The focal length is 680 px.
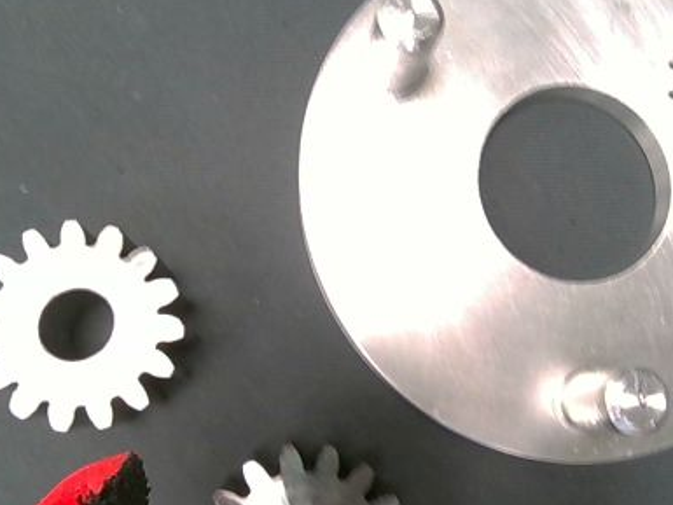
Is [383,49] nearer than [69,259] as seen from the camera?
No

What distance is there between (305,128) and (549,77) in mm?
63

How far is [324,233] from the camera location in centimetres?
16.1

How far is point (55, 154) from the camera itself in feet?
0.545

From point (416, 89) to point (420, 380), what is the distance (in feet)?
0.230

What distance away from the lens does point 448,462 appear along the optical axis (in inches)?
6.24

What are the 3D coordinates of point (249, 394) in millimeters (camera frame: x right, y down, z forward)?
(-20, 33, 158)

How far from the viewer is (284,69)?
175 millimetres

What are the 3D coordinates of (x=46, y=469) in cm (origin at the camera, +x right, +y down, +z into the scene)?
(-6.6, 4.9, 15.1)

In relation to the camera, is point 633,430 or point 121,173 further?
point 121,173

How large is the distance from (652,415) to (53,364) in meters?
0.120

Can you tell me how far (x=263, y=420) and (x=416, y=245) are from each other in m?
0.055

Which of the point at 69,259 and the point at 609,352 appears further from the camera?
the point at 609,352

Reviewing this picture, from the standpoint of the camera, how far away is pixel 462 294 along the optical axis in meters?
0.161

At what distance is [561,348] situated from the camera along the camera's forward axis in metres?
0.160

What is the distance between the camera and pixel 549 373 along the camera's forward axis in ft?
0.521

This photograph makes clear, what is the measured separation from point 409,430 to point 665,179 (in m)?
0.091

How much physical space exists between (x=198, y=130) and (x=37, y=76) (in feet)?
0.133

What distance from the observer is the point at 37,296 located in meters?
0.135

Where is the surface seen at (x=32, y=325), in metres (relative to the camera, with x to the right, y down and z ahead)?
(-0.060, 0.015, 0.134)

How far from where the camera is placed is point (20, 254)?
0.161 m
